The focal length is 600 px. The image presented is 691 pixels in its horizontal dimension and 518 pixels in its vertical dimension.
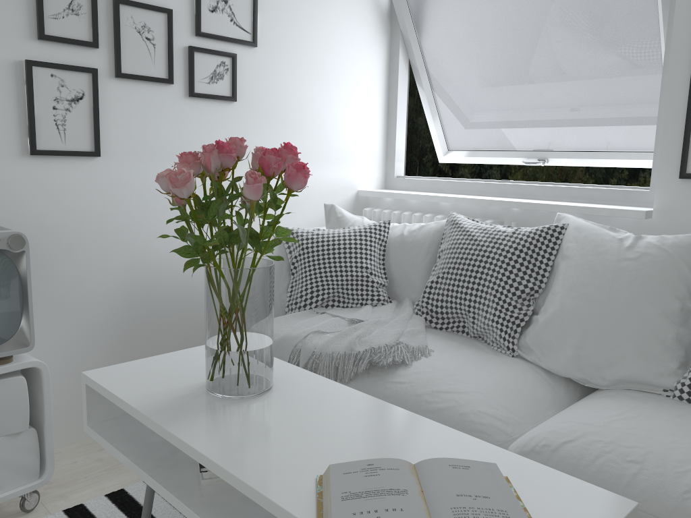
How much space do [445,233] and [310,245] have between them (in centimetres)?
54

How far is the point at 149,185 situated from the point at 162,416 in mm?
1254

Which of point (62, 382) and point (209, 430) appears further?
point (62, 382)

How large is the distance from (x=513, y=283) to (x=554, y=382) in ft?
1.19

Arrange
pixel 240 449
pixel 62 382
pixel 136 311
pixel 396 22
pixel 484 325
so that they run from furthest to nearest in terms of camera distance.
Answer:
pixel 396 22, pixel 136 311, pixel 62 382, pixel 484 325, pixel 240 449

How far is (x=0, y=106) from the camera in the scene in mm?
1920

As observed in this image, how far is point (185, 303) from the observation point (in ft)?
8.17

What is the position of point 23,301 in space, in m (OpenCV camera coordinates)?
(-0.91, 0.12, 1.70)

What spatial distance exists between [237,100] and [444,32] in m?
1.13

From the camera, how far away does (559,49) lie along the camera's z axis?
2.64 metres

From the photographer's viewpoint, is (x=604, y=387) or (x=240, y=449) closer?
(x=240, y=449)

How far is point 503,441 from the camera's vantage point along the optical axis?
5.03ft

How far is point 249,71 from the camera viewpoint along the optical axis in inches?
101

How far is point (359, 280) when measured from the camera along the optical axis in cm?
235

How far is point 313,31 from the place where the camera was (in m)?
2.78

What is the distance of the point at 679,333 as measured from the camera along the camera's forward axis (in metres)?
1.66

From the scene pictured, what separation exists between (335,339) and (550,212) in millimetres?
1102

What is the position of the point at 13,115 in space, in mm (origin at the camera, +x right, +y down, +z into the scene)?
(-1082, -467, 1948)

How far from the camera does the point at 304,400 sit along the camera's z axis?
4.55ft

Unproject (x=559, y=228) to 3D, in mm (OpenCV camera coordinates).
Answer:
(741, -104, 2076)

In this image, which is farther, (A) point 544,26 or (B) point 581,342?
(A) point 544,26

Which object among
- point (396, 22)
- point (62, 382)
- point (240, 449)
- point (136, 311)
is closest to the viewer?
point (240, 449)

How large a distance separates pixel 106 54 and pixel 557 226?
1.70 metres
